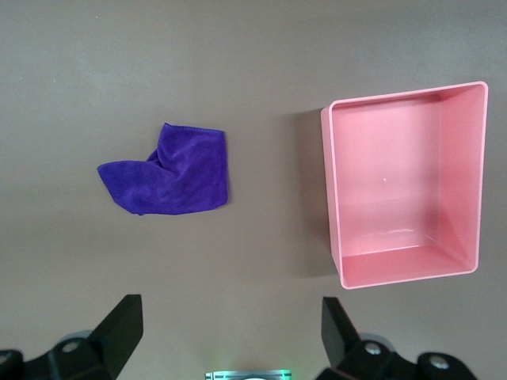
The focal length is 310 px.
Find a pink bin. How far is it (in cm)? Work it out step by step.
Pixel: (404, 152)
Edge pixels: (403, 93), (418, 278)
Apparent span = sqrt((418 - 403)^2 + (278 - 93)^2) = 186 px
True span ≈ 32.8 cm
Depth = focal length * true span / apparent span = 310 * 32.8 / 186 = 54.7 cm
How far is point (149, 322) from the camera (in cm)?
66.1
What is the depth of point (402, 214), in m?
0.607
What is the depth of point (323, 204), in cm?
60.0
